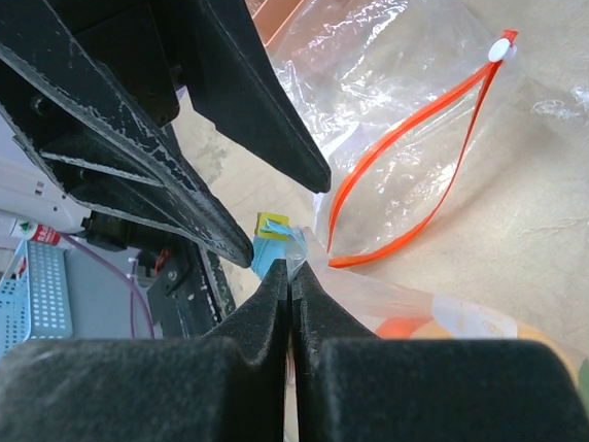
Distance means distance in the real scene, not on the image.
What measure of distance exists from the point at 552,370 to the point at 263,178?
1.667 feet

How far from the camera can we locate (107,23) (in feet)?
0.440

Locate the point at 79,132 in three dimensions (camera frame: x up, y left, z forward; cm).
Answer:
(3.1, 7.4, 13.8)

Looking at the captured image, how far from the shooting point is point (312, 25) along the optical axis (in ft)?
1.294

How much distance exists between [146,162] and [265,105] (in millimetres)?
44

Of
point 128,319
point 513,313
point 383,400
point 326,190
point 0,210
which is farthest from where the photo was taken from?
point 128,319

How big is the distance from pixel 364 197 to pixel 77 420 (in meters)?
0.390

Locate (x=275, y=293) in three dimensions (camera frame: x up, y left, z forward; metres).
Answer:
(-0.019, 0.005, 0.106)

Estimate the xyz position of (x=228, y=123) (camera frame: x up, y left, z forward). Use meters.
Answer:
(0.039, 0.026, 0.159)

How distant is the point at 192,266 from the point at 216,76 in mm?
463

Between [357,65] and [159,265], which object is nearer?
[357,65]

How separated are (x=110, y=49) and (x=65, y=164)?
0.145ft

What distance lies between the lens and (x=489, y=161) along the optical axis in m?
0.331

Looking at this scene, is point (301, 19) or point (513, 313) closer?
point (513, 313)

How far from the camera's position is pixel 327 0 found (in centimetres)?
37.9

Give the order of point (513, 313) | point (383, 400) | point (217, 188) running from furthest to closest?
point (217, 188), point (513, 313), point (383, 400)

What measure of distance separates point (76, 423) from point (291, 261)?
10.9cm

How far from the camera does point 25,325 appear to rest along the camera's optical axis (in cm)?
93.9

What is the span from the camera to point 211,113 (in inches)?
6.47

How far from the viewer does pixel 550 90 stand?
31.2 centimetres

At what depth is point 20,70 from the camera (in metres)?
0.100

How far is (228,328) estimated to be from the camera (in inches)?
3.30

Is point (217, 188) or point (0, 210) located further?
point (217, 188)
